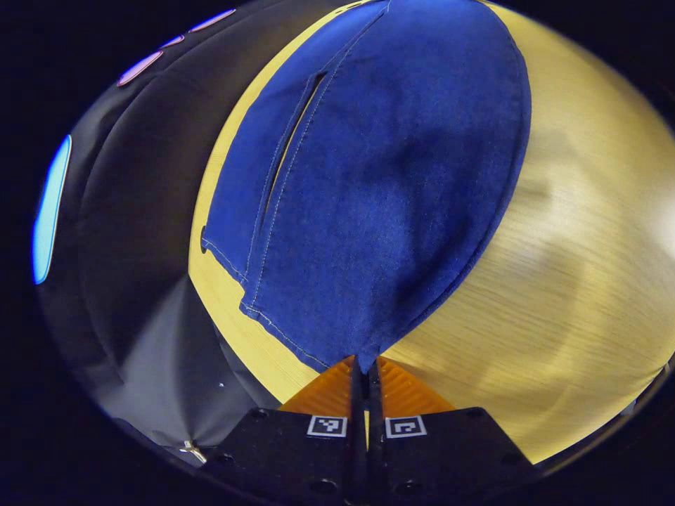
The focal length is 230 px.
hey which is further back, the point at [223, 140] or the point at [305, 109] Answer: The point at [223, 140].
Quick sanity check: the stitched hem at pixel [272, 330] more than 100 millimeters out from the camera? (Y/N) Answer: Y.
what is distance between the point at [305, 109] and the stitched hem at pixel [272, 330] Answer: About 234 millimeters.
depth of the point at [463, 167] Answer: About 92 millimeters.
